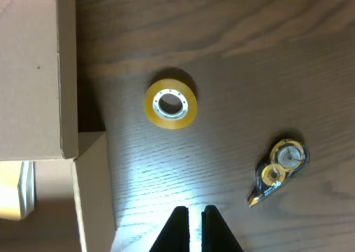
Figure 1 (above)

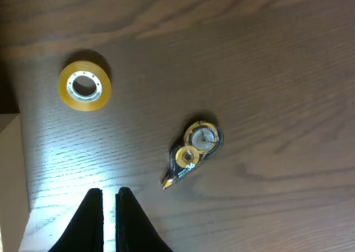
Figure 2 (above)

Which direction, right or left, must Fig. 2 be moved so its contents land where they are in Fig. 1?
Right.
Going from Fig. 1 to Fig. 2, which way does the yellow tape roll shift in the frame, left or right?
Left.
